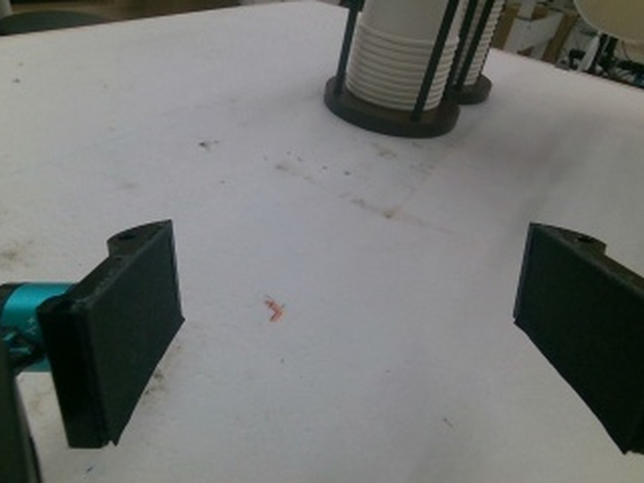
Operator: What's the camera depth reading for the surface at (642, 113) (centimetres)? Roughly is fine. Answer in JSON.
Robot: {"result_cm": 46}
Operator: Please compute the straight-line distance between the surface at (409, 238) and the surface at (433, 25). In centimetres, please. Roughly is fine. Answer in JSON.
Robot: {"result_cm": 16}
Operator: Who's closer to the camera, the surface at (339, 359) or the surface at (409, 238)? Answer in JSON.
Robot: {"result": "surface at (339, 359)"}
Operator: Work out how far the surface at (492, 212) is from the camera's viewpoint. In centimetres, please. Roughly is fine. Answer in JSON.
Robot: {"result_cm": 25}
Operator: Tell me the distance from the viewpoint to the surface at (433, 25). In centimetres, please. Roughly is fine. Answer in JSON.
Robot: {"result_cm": 29}
